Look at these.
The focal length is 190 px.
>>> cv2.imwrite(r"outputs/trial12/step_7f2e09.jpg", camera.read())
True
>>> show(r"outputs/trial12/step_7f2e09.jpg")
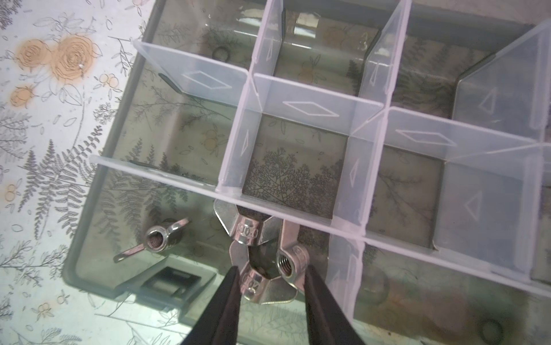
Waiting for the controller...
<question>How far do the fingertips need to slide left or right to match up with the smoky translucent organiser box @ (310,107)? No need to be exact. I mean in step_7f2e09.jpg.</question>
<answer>right 1 in</answer>
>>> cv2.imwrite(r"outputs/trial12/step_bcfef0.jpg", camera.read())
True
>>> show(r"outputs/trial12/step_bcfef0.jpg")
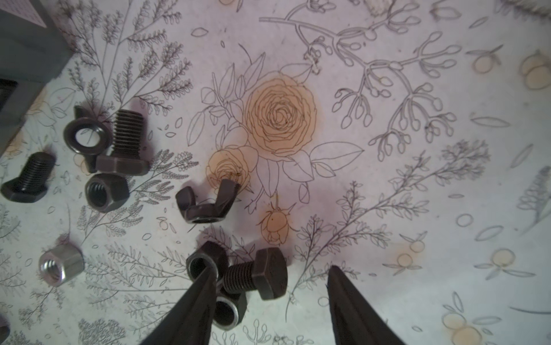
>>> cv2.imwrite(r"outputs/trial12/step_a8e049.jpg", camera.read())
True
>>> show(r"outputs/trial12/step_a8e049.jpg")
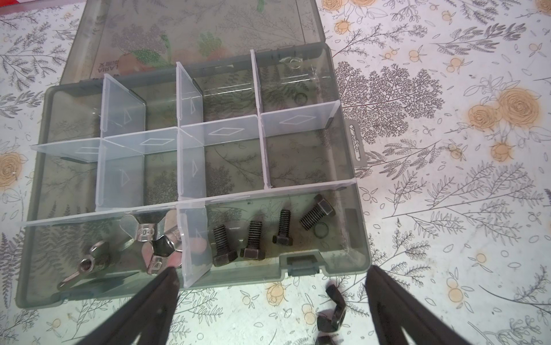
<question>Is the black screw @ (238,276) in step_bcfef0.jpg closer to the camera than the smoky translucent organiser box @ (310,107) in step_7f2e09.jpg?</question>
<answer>yes</answer>
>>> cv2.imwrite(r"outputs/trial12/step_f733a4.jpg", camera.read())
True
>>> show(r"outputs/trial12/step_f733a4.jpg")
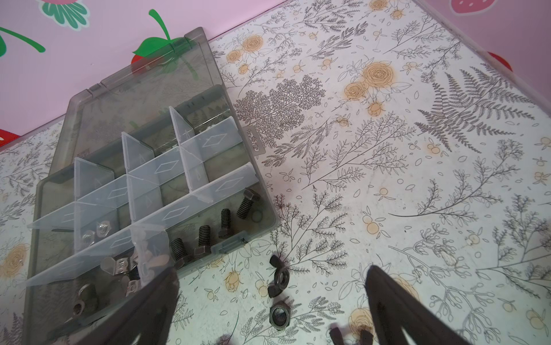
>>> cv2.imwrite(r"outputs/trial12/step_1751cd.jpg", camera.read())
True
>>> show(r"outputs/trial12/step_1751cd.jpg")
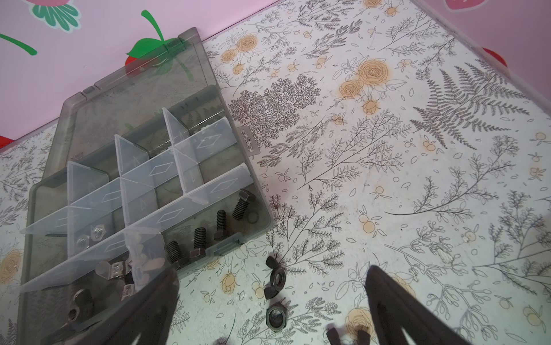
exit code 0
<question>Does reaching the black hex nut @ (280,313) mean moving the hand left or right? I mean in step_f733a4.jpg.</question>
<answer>right</answer>
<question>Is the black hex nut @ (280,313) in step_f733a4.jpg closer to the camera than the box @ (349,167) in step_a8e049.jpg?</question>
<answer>no</answer>
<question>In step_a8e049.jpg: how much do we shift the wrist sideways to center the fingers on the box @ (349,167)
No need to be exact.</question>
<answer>right 3 in</answer>
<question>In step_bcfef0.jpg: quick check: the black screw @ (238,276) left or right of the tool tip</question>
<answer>left</answer>
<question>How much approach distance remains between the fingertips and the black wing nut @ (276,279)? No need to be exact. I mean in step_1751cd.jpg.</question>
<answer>about 3 in</answer>
